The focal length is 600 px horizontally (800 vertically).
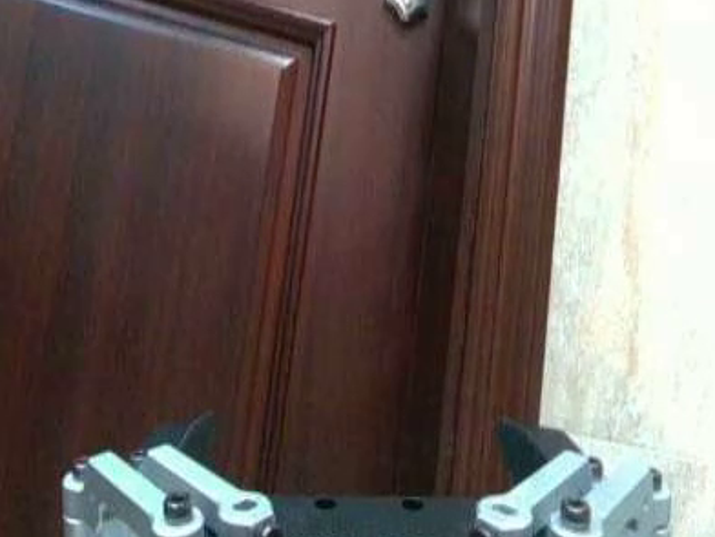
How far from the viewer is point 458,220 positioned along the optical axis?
1.744ft

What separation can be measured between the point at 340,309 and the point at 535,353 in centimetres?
18.5

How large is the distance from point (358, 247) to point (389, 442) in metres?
0.145

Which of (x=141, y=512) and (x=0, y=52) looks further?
(x=0, y=52)

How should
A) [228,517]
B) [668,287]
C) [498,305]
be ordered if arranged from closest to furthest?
1. [228,517]
2. [498,305]
3. [668,287]

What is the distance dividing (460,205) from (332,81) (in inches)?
6.47

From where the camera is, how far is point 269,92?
22.80 inches

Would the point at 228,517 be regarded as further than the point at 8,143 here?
No

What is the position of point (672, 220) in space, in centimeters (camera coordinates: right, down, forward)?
(28.4, -3.4, 55.2)

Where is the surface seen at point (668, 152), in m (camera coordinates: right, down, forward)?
(0.283, -0.080, 0.555)

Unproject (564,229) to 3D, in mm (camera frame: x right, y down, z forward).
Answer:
(180, -26, 528)

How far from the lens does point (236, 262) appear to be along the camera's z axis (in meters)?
0.563

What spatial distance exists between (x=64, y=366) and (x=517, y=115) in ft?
1.413

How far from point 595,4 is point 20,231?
0.546 m

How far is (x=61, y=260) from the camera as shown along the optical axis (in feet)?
1.730

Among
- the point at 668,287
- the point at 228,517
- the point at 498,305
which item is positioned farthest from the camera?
the point at 668,287

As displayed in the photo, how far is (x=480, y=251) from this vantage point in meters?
0.502

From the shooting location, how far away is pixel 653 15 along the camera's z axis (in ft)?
1.845

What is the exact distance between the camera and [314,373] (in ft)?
1.883

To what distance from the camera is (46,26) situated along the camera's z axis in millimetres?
535

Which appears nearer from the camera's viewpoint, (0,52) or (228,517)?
(228,517)

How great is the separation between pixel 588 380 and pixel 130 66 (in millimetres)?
467

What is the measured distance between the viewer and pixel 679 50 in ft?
1.856
